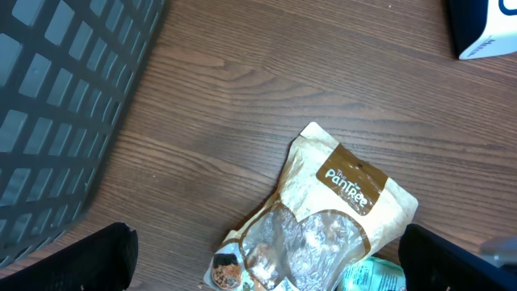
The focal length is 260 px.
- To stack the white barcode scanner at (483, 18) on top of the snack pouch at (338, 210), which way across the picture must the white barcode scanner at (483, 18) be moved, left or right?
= left
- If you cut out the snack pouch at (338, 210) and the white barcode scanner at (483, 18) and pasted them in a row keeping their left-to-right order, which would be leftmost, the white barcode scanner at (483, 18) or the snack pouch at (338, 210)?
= the snack pouch
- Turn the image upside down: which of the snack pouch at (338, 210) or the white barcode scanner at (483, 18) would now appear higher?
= the snack pouch
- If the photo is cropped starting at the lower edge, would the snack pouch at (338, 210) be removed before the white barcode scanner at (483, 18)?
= yes
